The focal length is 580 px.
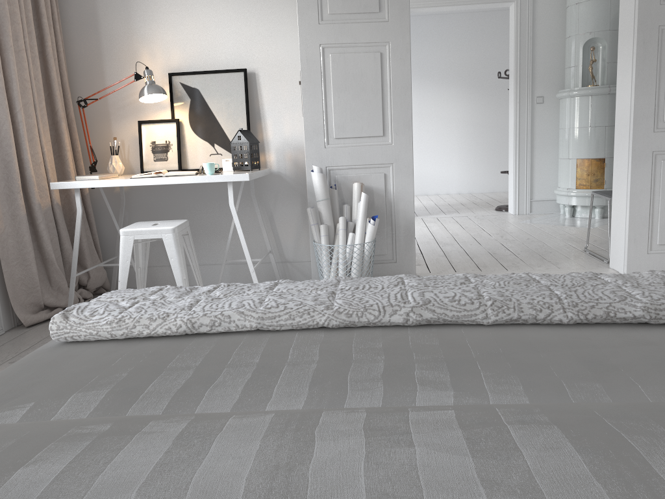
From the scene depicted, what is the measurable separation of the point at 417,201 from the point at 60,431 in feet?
26.6

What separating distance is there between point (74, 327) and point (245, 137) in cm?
232

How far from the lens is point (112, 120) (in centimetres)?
371

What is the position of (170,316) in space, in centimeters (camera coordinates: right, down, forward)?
(-32, 14, 115)

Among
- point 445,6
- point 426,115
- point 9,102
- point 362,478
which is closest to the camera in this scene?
point 362,478

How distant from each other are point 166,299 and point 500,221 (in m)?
5.35

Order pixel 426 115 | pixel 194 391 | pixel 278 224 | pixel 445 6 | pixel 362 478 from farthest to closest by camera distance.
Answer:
1. pixel 426 115
2. pixel 445 6
3. pixel 278 224
4. pixel 194 391
5. pixel 362 478

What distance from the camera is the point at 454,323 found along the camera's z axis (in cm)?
111

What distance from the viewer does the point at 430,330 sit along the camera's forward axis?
1.08 meters

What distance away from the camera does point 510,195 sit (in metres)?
6.71

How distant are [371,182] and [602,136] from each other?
3.43 metres

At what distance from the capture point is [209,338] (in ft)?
3.66

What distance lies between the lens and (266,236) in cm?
369

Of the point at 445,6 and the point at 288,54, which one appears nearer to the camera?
the point at 288,54

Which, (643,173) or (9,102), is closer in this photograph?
(9,102)

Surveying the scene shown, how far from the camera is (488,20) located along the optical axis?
8.87 metres

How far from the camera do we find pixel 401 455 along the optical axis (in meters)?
0.55

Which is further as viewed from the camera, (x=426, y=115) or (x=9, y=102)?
(x=426, y=115)

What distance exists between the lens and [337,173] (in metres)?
3.55

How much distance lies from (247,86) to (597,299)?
2887 millimetres

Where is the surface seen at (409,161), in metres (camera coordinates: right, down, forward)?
(0.48, -0.53, 3.57)

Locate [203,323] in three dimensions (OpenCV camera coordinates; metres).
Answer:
(-0.25, 0.15, 1.12)

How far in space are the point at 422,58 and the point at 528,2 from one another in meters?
2.94
